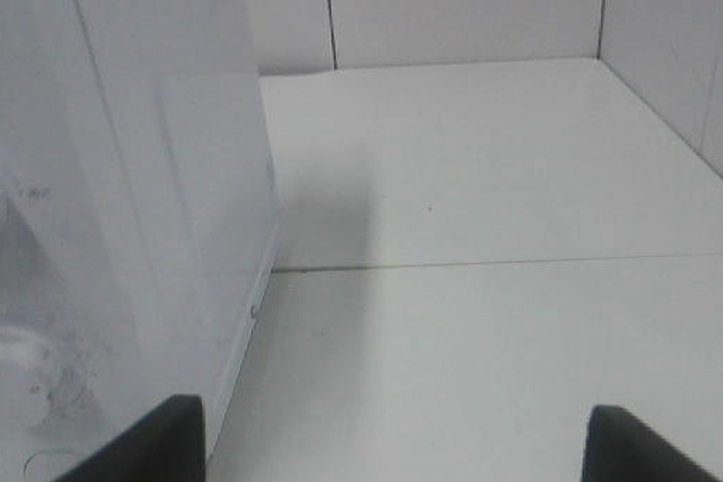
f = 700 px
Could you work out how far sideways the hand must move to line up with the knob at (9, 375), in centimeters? left 13.9 centimetres
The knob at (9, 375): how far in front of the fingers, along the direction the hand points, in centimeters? 12.7 centimetres
